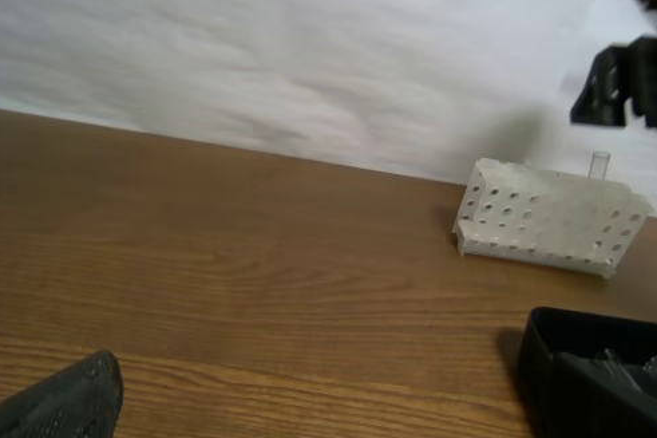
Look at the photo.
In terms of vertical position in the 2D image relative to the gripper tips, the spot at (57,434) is further down.
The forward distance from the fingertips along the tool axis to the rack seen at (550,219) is 362 mm.
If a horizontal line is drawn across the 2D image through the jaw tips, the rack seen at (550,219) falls above it.
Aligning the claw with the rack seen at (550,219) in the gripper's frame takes 216 mm to the right and 135 mm down.
